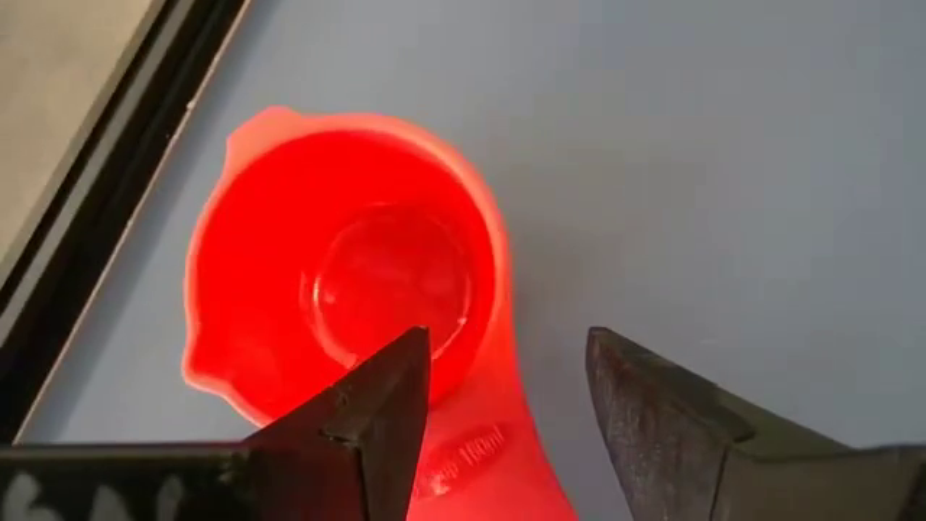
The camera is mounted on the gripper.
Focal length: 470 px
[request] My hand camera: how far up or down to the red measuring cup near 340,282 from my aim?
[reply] up by 0.2 in
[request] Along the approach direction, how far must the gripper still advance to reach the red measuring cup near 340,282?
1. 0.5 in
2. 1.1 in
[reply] 2
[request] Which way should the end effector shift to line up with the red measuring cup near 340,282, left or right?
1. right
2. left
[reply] 2
